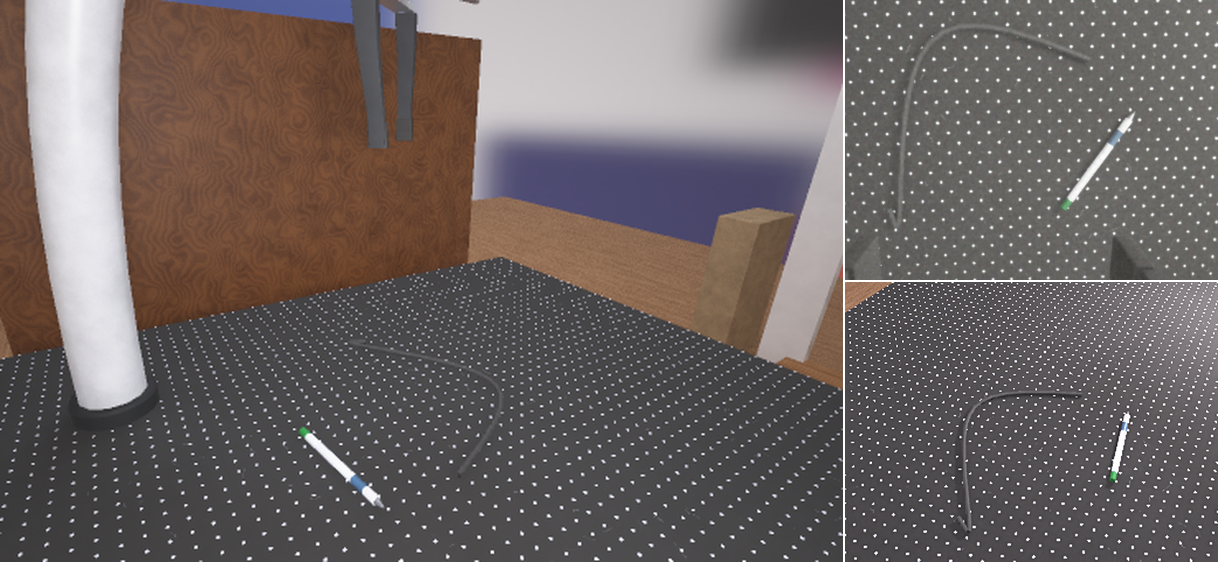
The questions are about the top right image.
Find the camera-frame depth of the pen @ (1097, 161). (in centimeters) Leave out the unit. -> 43.5
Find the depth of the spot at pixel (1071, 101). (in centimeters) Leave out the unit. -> 43.2
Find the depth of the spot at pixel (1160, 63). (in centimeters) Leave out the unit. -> 43.4
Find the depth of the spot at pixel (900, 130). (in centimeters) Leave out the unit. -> 42.0
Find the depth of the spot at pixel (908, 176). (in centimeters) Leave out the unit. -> 42.8
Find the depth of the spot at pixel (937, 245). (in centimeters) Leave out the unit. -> 44.2
